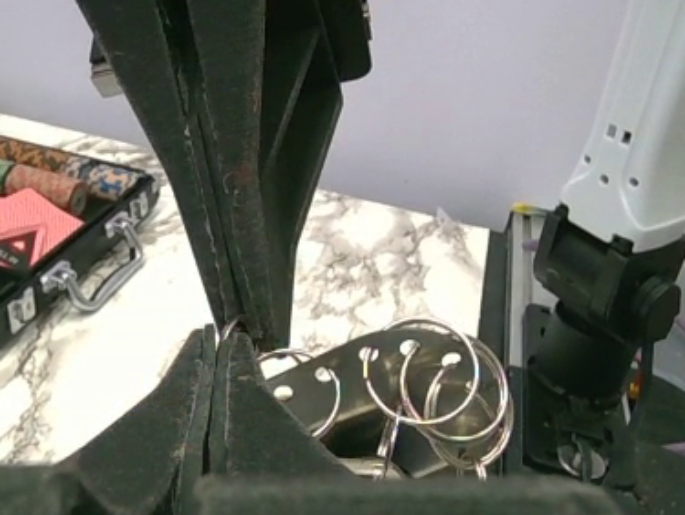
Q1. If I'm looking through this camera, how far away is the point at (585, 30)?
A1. 73.0 centimeters

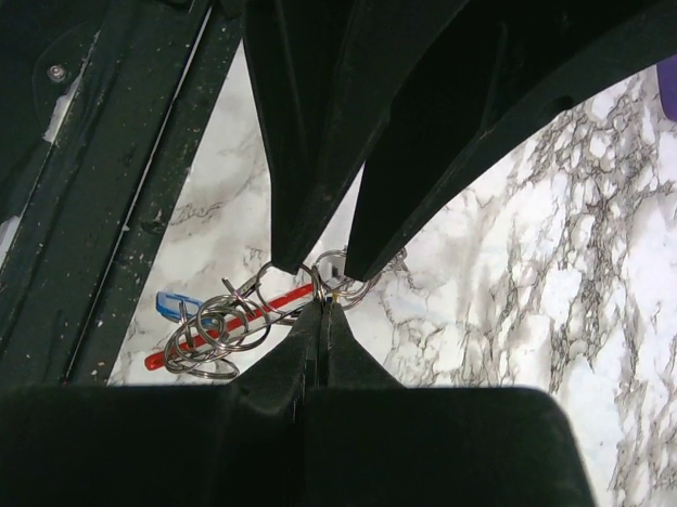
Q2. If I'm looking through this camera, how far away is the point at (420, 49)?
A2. 8.0 centimeters

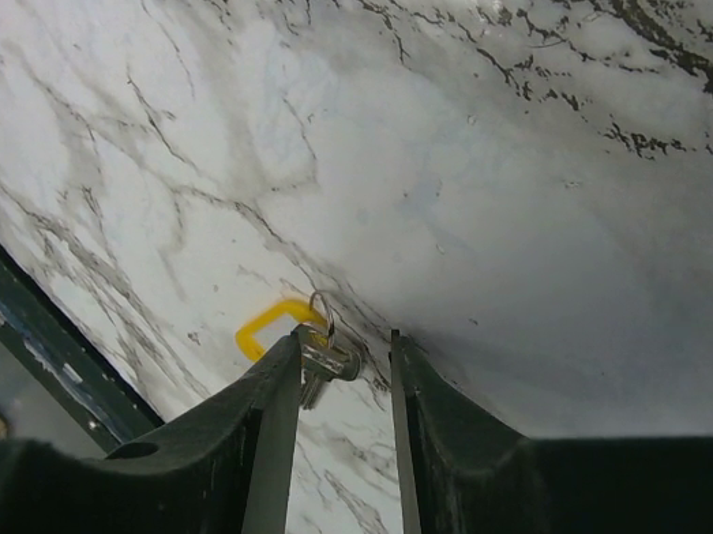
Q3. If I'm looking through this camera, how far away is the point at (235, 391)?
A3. 10.2 centimeters

